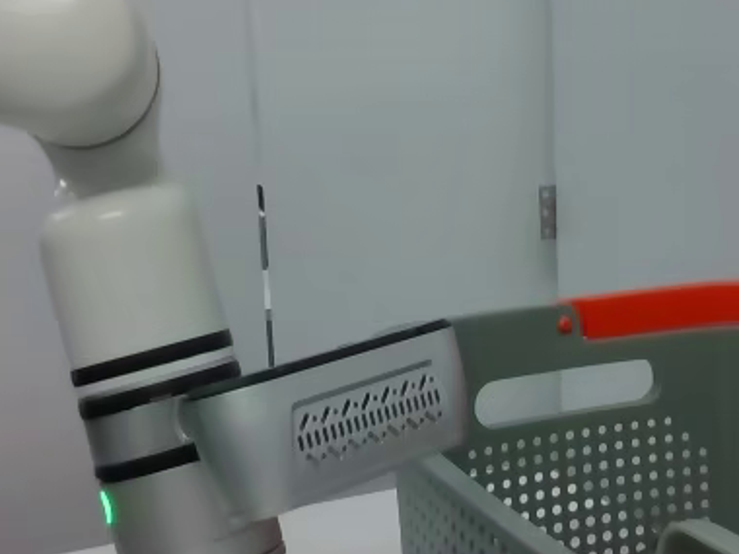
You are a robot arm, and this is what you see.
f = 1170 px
(1) what is distance of point [170, 20] to the camera
Solution: 89.3 cm
(2) Tell me if point [286, 436] is beyond 20 cm from the camera. Yes or no?
Solution: yes
(3) From where the camera stands, is point [41, 362] or point [596, 541] closer?
Solution: point [596, 541]
(4) Is distance camera to point [555, 69] smaller than 45 cm? Yes or no?
Solution: no
(5) Report the depth value at point [55, 455].
Solution: 93.5 cm
(6) What's the depth to point [102, 74]?
Solution: 41.4 cm
(7) Calculate the distance from point [286, 436] to point [555, 69].
Solution: 59.9 cm
(8) If you stretched a string from point [170, 20] straight to point [41, 362], how long would it be?
Solution: 27.9 cm
